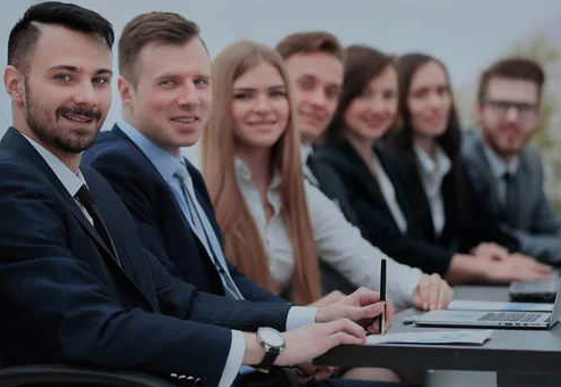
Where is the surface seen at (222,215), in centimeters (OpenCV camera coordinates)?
(-18, 7, 309)

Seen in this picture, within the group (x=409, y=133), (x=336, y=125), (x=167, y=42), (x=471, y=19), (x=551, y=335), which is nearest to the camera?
(x=551, y=335)

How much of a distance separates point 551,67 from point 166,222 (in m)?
6.05

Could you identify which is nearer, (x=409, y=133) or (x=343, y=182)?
(x=343, y=182)

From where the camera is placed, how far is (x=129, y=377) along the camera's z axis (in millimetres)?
1753

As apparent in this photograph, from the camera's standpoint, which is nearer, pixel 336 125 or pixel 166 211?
pixel 166 211

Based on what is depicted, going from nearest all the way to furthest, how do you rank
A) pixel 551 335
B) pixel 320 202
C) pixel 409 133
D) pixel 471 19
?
pixel 551 335 → pixel 320 202 → pixel 409 133 → pixel 471 19

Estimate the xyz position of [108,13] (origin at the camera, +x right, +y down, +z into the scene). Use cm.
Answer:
(-78, -82, 452)

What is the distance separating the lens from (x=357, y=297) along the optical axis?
241cm

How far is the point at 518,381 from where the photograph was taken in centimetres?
215

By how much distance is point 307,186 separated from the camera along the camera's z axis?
3.54 m

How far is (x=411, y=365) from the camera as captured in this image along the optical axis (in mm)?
1945

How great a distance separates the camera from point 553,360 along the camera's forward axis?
6.31ft

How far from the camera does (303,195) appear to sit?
3.28 meters

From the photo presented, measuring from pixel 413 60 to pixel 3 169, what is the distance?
3.75m

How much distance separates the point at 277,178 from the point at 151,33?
78 centimetres

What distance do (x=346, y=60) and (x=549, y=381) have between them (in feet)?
8.30

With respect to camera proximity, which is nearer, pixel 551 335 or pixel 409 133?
pixel 551 335

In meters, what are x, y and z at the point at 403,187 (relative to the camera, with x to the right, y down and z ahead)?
(0.59, -0.03, 4.79)

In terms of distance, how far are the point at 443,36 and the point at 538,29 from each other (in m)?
0.91

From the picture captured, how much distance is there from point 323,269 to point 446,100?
1943 millimetres

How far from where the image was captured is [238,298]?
8.77 ft

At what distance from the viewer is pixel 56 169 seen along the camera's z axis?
2001 mm
